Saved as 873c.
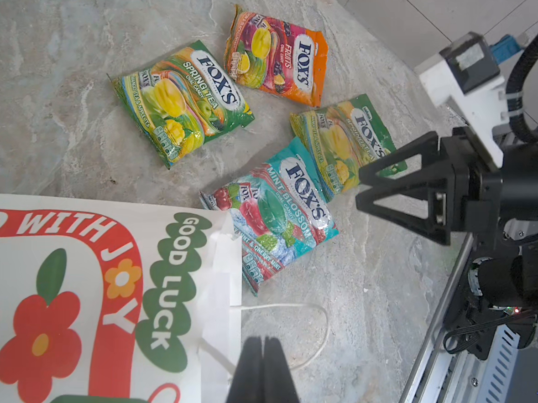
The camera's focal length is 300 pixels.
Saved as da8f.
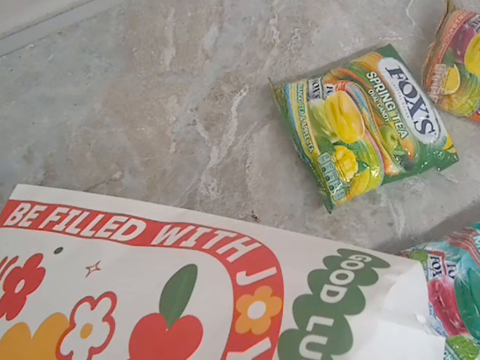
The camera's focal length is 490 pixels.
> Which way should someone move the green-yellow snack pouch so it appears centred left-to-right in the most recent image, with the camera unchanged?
Left.
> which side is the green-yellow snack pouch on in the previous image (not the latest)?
Left.
